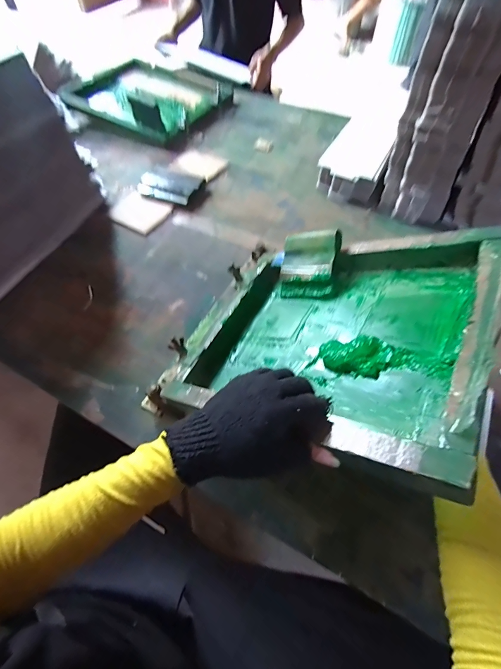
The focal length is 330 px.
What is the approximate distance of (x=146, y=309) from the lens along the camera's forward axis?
2.208 feet

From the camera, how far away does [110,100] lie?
1.196 metres

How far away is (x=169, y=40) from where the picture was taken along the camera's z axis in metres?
1.414

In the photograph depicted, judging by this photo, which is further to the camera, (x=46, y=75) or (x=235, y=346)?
(x=46, y=75)

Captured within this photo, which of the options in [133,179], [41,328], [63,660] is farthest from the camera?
[133,179]

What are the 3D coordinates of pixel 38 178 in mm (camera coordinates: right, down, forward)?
(-458, -336, 710)

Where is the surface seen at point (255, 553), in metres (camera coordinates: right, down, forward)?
(0.013, 0.559, 0.841)

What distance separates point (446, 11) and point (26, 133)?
2.622 feet

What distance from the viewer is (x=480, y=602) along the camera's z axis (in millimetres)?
280

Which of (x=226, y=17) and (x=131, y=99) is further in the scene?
(x=226, y=17)

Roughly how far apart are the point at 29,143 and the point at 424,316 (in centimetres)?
81.2

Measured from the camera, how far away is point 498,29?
1.712 ft

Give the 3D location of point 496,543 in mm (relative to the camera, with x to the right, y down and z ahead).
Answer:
(224, 190, 299)

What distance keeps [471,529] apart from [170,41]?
1.901m

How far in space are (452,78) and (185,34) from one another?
1.397 m

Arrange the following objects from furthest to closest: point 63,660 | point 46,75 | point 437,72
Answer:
point 46,75 → point 437,72 → point 63,660

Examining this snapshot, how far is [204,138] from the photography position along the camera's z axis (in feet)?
3.420

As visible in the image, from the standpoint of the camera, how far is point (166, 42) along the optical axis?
1.428 m

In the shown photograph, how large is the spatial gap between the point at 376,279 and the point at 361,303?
0.056 meters

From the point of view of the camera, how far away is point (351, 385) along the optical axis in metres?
0.407

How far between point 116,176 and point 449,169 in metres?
0.856

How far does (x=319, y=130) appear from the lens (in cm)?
106.4

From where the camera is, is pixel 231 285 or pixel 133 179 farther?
pixel 133 179
